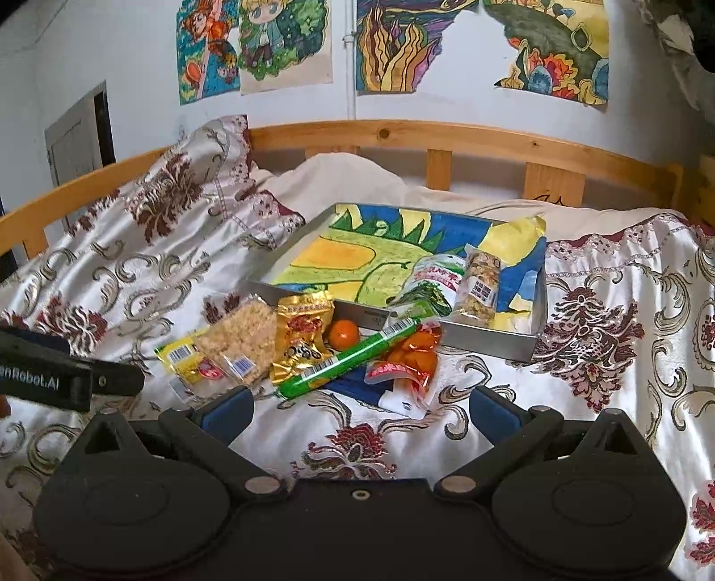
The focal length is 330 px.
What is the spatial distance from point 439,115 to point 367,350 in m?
0.53

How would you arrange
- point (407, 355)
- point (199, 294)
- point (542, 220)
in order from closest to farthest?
point (407, 355) < point (199, 294) < point (542, 220)

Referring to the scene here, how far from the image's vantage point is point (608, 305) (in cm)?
32.8

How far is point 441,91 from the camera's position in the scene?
54.8 cm

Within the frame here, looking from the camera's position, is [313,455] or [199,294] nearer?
[313,455]

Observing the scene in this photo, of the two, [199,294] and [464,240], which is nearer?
[199,294]

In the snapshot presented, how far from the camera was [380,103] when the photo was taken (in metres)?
0.60

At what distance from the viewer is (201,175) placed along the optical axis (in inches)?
20.87

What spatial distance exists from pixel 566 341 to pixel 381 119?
0.51 metres

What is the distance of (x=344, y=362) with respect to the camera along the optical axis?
0.29 meters

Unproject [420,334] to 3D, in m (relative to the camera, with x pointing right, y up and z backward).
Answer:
(0.054, -0.023, -0.306)

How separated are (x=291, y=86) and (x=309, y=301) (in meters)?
0.58

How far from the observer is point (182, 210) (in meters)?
0.51

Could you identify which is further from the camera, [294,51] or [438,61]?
[294,51]

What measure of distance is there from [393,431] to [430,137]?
0.53 m

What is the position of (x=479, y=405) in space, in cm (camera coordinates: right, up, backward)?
(4.5, -3.7, -11.9)

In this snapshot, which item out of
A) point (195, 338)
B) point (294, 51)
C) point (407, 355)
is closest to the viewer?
point (407, 355)

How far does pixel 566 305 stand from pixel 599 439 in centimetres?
33.9

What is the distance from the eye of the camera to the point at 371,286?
0.43 meters

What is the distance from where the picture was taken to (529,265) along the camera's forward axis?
0.40 metres

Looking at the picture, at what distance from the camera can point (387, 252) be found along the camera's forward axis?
1.596 feet

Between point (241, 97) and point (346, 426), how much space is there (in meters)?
0.81

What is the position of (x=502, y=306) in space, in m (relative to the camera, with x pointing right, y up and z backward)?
(0.163, 0.003, -0.363)
